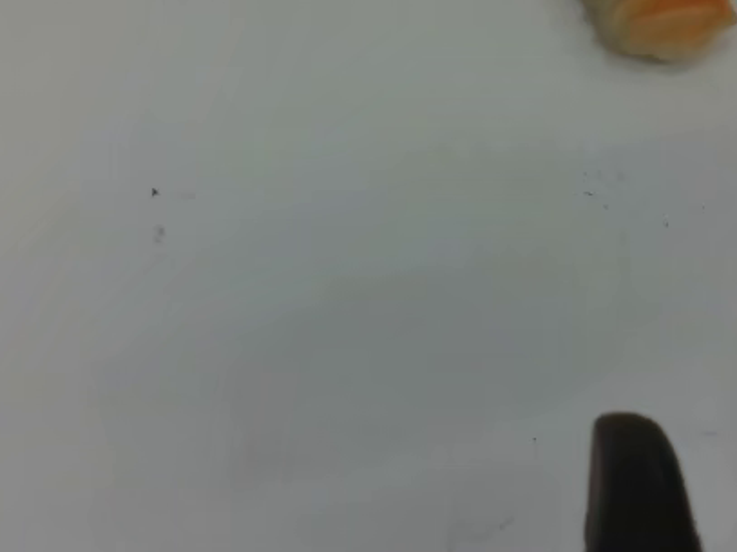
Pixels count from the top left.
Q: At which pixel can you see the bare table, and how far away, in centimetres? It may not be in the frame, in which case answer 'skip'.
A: (303, 337), 46.2 centimetres
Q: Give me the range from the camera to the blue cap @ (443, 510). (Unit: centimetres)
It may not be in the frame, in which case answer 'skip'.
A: skip
